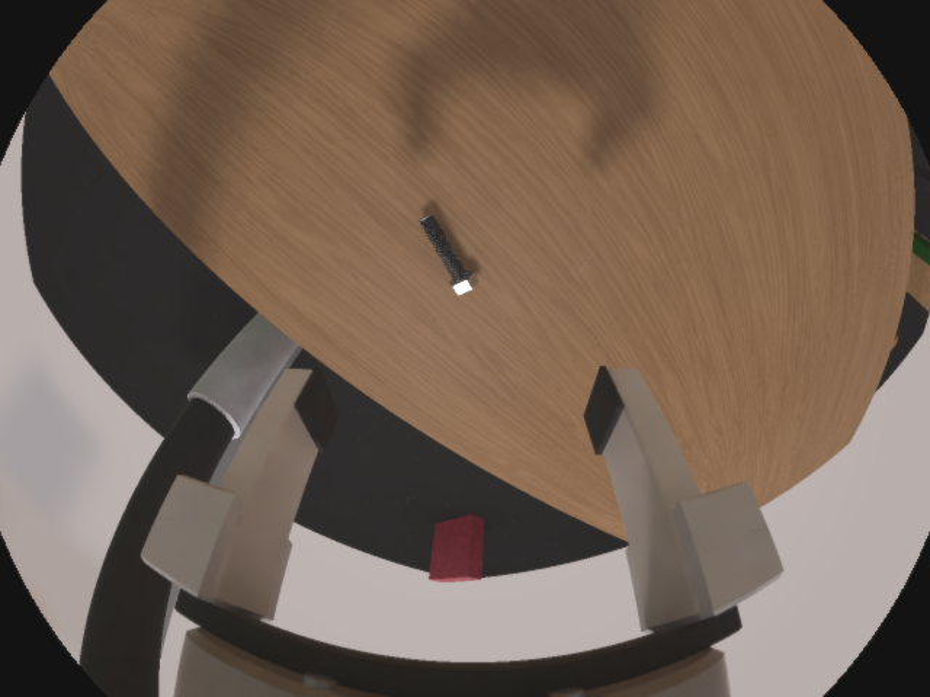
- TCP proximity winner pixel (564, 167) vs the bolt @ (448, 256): The bolt @ (448, 256).
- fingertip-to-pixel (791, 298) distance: 31 cm.
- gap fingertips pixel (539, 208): 13 cm.
